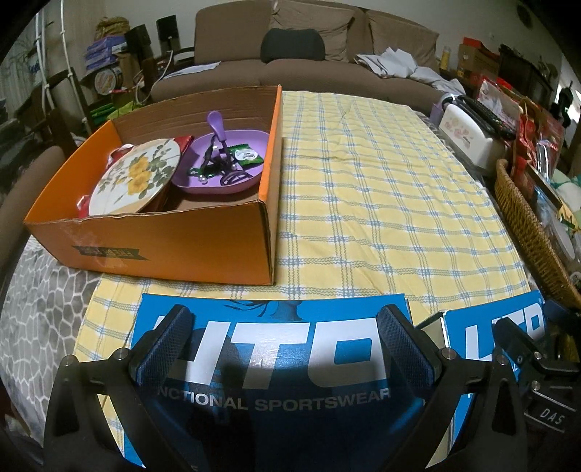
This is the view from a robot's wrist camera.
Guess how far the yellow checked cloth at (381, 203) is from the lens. 0.248 m
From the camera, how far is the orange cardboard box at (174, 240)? 0.130 m
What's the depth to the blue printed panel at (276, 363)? 0.096 m
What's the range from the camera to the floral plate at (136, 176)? 0.221 m
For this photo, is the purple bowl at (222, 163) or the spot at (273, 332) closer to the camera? The spot at (273, 332)
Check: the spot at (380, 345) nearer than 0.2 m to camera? Yes
